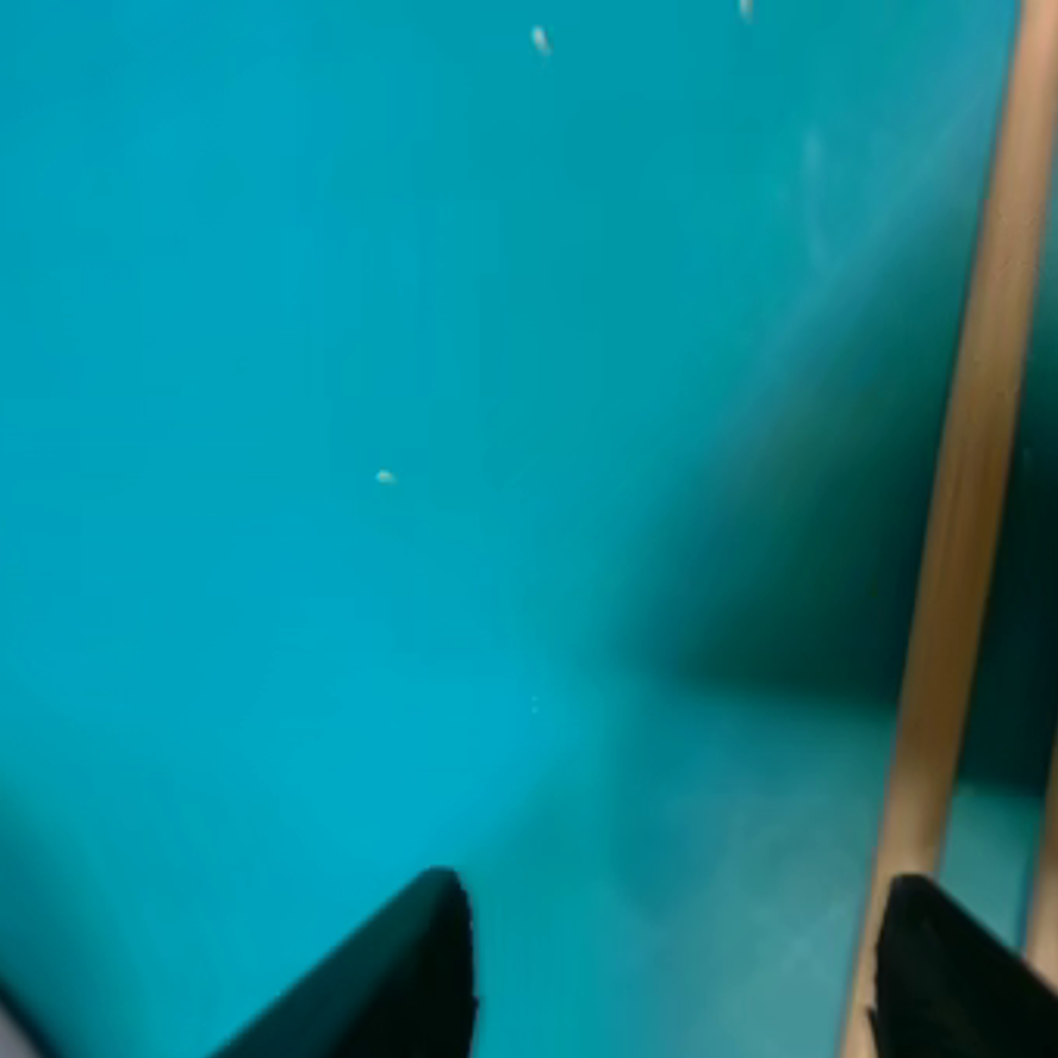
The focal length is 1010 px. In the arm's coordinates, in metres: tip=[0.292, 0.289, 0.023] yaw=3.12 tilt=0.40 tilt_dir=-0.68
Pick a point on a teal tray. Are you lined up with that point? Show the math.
Teal tray: pixel (350, 343)
Going straight down, the gripper lands at: (746, 801)
Error right in the image ≈ -0.054 m
Error up in the image ≈ 0.054 m
Image right, in the arm's axes = (cos(yaw), sin(yaw)) = (cos(3.12), sin(3.12)) = (-1.000, 0.022)
Image up, in the arm's axes = (-sin(yaw), cos(yaw)) = (-0.022, -1.000)
Move = error right × image right + error up × image up = -0.054 × (-1.000, 0.022) + 0.054 × (-0.022, -1.000) = (0.053, -0.055) m
New position = tip + move = (0.292, 0.289) + (0.053, -0.055) = (0.345, 0.234) m
Length of the move = √(0.053² + (-0.055)²) = 0.076 m
Lined up (within 0.02 m)? 0.076 ≥ 0.02, so no
